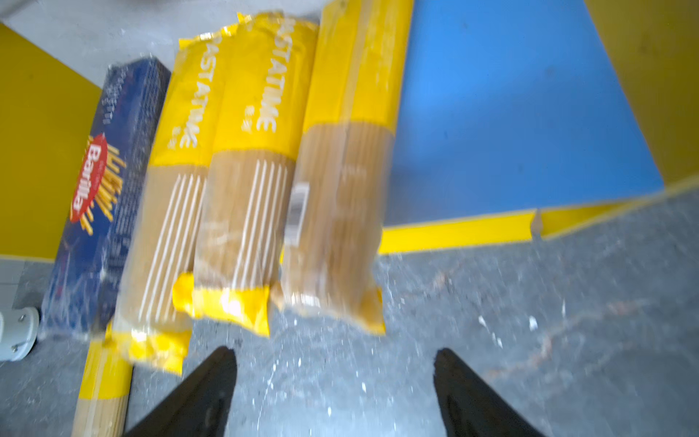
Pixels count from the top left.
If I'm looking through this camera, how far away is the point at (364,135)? 16.7 cm.
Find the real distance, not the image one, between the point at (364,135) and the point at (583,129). 14.4 cm.
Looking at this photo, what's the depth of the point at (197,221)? 20.0 cm.
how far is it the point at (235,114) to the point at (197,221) 8.9 cm.
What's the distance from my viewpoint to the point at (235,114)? 20.7 cm.
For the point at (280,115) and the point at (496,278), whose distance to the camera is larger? The point at (496,278).
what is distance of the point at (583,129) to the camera 16.2 cm.
